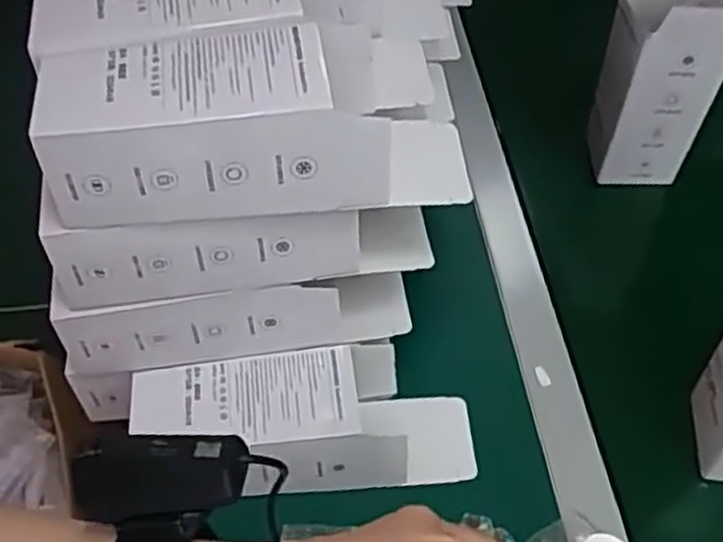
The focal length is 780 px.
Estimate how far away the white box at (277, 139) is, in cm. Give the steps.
Edge pixels: (35, 157), (456, 131)
Real span: about 25.1 cm
Apparent span = sqrt((456 - 35)^2 + (157 - 131)^2) = 422 px
Distance from the camera = focal length * real span / apparent span = 780 * 25.1 / 422 = 46.4 cm
